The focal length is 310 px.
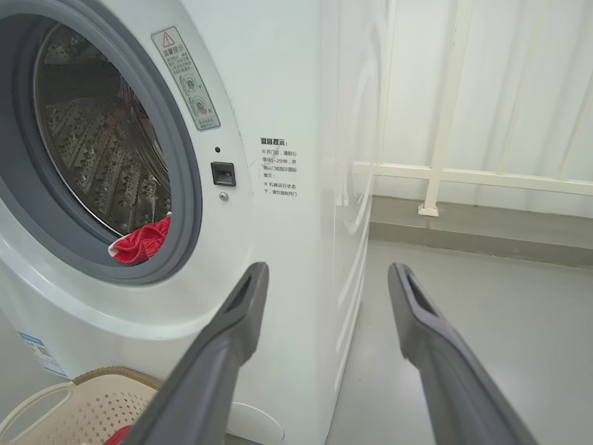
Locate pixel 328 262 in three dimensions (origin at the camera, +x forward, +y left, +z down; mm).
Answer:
(295, -31, 40)

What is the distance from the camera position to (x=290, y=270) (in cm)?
27.8

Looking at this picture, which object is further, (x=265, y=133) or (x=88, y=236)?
(x=88, y=236)

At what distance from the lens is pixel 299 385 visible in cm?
34.5

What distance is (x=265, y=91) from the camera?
215 mm

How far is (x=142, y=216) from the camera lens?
0.644 meters

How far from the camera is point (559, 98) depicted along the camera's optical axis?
0.836 metres

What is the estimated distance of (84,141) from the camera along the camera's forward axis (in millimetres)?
592

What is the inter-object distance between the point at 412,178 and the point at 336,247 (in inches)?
34.13

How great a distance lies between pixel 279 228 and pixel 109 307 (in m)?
0.330

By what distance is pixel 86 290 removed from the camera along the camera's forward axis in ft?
1.449

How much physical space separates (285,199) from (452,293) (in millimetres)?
730

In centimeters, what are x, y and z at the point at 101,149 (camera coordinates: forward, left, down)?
(61.9, 39.0, -14.5)

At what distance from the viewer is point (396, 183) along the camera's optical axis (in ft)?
3.610

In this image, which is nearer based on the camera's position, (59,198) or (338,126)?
(338,126)

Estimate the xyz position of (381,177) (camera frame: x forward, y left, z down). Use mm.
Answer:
(1108, -314, -168)

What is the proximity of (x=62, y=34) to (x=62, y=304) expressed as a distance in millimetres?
370

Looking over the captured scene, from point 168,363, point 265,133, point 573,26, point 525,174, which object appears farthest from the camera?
point 525,174

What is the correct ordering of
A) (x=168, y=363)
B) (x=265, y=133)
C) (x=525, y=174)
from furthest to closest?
1. (x=525, y=174)
2. (x=168, y=363)
3. (x=265, y=133)

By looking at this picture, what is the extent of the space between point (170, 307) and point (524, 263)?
1.012m

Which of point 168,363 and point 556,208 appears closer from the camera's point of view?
point 168,363

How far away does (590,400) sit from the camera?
1.627 ft

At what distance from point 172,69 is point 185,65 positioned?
0.046ft
